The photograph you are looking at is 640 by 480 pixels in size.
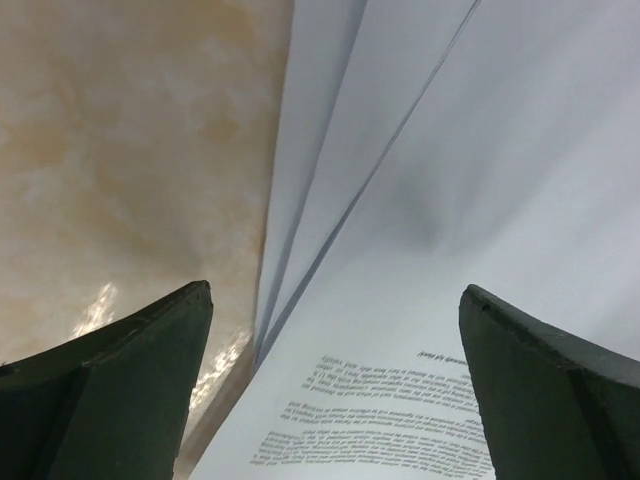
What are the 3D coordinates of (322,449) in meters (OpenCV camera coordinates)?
(0.001, 0.113, 0.233)

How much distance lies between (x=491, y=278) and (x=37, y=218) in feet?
0.557

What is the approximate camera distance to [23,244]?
0.458ft

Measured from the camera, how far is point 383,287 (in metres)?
0.175

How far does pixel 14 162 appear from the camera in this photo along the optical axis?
0.125 m

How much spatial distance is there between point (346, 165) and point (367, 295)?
59 mm

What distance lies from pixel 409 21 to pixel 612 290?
0.538 feet

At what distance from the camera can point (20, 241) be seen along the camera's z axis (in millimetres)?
139

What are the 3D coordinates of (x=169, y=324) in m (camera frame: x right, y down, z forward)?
(-0.039, 0.022, 0.114)

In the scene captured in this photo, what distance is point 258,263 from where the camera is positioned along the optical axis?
0.520ft

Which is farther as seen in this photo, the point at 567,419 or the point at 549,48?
the point at 549,48

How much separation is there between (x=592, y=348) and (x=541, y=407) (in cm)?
1.7

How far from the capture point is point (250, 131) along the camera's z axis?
132 millimetres

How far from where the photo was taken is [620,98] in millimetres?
145

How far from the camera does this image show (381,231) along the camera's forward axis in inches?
6.29

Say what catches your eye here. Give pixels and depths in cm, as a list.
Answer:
- sheets (499, 199): 16.0 cm

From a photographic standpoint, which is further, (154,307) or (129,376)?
(154,307)

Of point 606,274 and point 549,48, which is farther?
point 606,274
